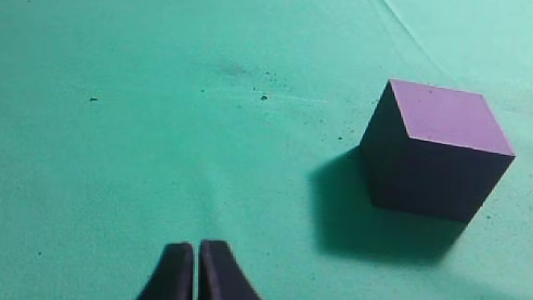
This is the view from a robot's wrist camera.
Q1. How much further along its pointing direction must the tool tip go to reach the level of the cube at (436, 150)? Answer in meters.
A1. 0.186

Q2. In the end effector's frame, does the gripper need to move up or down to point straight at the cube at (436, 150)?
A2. down

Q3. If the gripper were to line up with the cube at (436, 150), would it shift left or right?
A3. right

